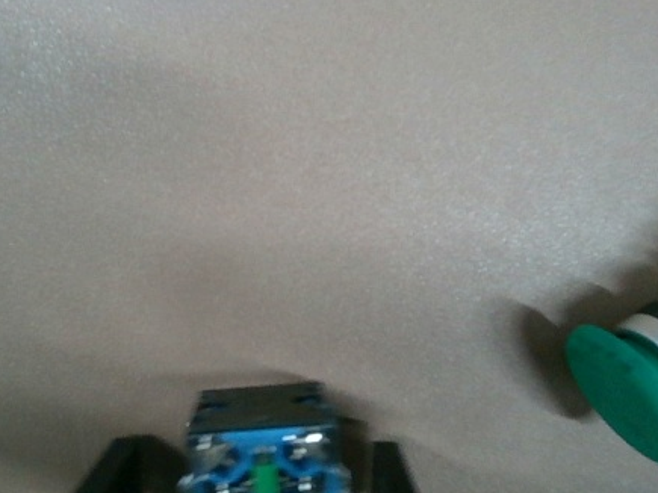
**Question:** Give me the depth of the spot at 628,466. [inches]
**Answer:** 6.6 inches.

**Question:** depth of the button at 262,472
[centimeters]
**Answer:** 12.3 centimeters.

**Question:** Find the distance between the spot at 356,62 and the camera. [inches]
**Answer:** 5.7 inches.

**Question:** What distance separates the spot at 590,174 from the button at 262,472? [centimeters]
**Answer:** 10.9 centimeters.

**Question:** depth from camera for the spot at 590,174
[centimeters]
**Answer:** 15.4 centimeters.

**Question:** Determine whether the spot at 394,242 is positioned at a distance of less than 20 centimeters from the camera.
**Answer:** Yes.

